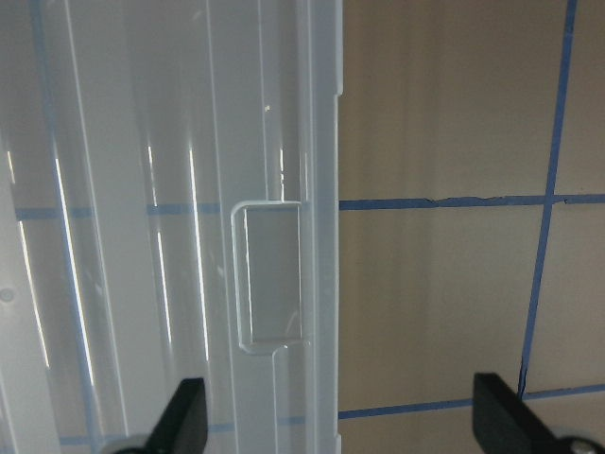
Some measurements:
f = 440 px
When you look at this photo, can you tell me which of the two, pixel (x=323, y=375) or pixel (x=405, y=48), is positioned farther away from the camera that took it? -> Pixel (x=405, y=48).
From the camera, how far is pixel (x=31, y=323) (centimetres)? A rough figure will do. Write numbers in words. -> Forty-one centimetres.
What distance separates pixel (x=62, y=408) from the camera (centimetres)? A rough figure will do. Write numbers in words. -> Forty-four centimetres.
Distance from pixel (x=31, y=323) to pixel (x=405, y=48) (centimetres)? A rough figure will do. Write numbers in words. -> Forty-three centimetres.
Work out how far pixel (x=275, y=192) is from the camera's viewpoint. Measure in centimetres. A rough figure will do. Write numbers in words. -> Forty-two centimetres.
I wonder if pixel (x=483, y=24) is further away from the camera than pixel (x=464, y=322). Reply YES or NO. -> NO.
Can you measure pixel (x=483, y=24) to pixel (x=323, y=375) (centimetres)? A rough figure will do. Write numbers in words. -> Thirty-five centimetres.
